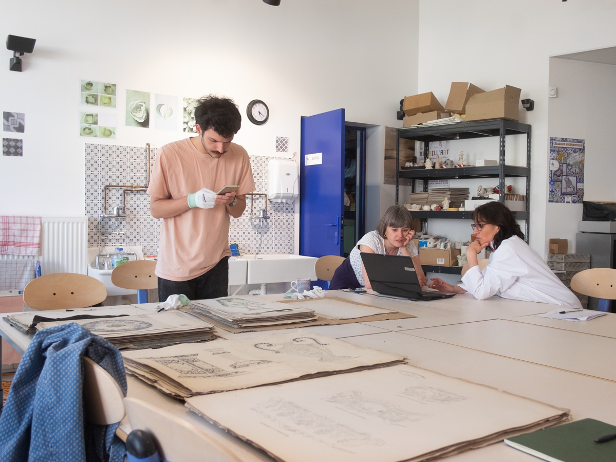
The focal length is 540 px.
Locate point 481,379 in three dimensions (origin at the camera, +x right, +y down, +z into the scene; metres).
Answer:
(0.40, 0.34, 1.23)

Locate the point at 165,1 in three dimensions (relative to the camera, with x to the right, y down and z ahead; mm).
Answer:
(-1226, -1975, 4781)

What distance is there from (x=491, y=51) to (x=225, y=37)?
273 cm

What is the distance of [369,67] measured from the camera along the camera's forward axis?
5.95 meters

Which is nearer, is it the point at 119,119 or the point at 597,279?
the point at 597,279

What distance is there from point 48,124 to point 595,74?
5051mm

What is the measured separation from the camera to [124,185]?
4594 millimetres

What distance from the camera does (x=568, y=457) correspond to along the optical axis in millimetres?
805

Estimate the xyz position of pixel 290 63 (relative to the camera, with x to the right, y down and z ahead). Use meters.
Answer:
(-0.17, -1.67, 5.46)

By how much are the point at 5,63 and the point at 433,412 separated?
4.31 m

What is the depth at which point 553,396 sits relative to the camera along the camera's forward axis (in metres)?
1.11

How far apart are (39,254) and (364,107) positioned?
3.48m

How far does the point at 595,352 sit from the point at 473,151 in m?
4.48

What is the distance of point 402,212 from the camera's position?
3.24 m

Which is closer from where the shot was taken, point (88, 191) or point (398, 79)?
point (88, 191)

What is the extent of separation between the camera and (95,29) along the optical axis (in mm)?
4482

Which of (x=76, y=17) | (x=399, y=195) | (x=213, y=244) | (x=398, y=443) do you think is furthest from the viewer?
(x=399, y=195)

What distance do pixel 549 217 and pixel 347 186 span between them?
232 cm

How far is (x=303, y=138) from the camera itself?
552 centimetres

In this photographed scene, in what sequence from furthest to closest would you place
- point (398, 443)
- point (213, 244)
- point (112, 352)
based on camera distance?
point (213, 244) → point (112, 352) → point (398, 443)

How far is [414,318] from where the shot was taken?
210 cm

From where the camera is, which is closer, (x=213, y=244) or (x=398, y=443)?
(x=398, y=443)

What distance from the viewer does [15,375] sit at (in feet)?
3.62
